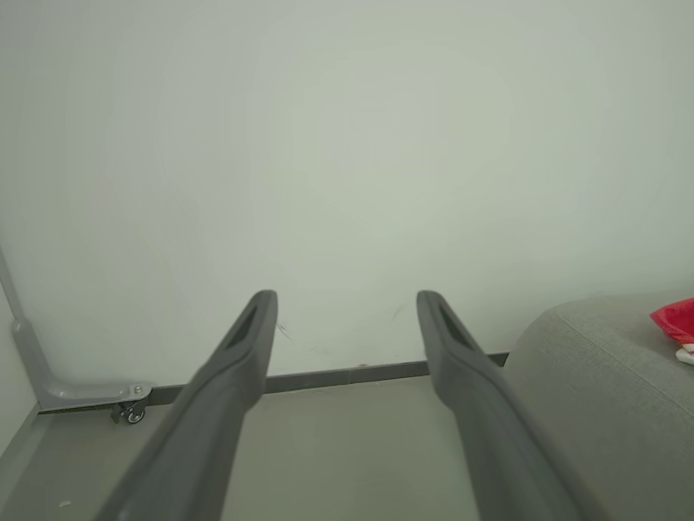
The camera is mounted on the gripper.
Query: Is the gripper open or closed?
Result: It's open.
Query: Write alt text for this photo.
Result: Two grey gripper fingers reach toward a plain pale wall, with a rounded grey upholstered piece on the right.
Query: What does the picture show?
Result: It shows a gripper's two grey fingers in front of a bare pale wall, with a wheeled metal stand leg on the left and a grey fabric-covered seat holding something red on the right.
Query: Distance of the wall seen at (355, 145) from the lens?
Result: In camera coordinates, the wall seen at (355, 145) has a depth of 25.9 inches.
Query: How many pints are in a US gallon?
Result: 8 pints
